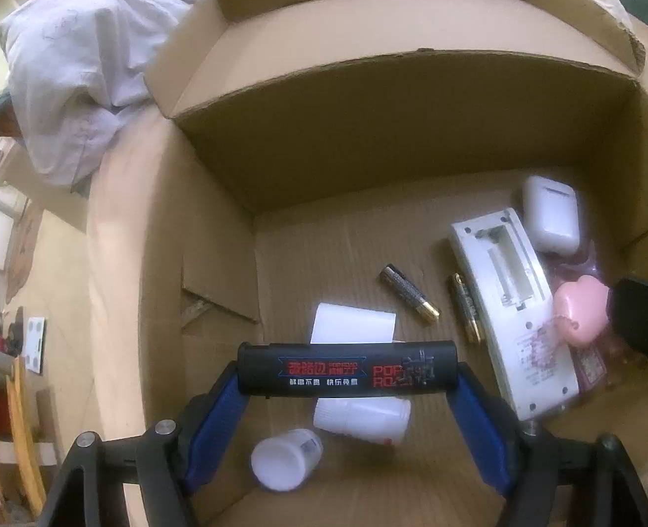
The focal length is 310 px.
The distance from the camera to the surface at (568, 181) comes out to 17.5 cm.
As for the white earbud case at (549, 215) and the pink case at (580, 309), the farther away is the white earbud case.
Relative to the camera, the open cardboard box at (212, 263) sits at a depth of 15.0 cm.
